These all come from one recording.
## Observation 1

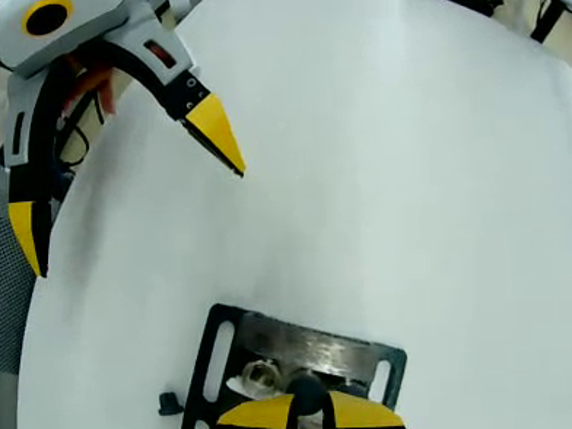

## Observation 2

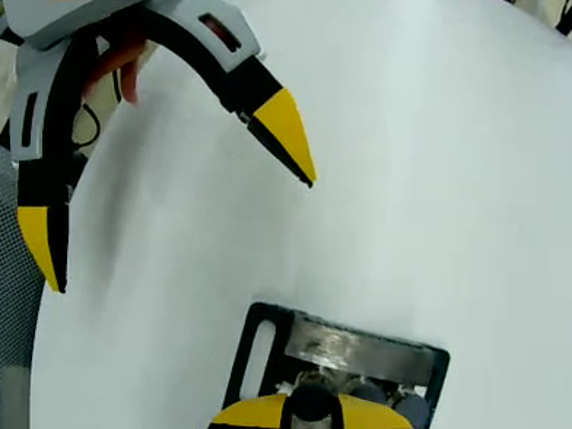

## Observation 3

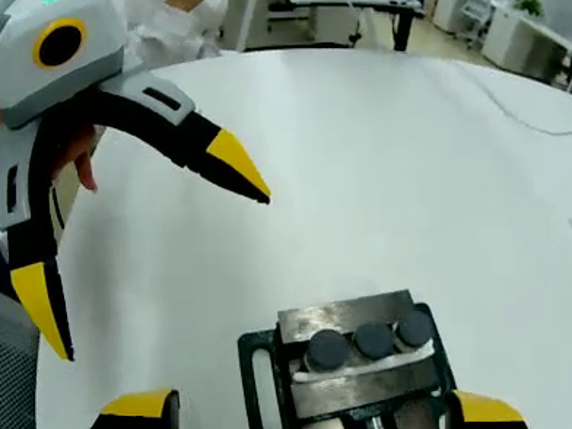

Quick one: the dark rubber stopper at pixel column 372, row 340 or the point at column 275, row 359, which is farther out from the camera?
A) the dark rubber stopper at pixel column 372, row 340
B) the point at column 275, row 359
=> B) the point at column 275, row 359
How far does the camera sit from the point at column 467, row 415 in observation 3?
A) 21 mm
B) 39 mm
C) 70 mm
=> C) 70 mm
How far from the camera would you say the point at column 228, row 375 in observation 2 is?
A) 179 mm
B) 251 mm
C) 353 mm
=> A) 179 mm
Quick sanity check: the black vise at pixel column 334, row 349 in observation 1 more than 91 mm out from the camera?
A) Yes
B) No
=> A) Yes
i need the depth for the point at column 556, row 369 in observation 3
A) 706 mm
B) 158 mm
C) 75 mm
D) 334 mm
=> B) 158 mm
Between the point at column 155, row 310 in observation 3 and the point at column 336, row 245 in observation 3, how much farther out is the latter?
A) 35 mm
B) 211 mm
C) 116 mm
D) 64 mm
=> A) 35 mm
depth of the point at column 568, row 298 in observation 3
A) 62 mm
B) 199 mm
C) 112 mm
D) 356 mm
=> B) 199 mm
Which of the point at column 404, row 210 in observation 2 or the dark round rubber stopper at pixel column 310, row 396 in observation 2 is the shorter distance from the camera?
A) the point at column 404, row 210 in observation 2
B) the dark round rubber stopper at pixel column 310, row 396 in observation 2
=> B) the dark round rubber stopper at pixel column 310, row 396 in observation 2
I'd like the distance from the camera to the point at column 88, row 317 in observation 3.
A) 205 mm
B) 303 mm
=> A) 205 mm
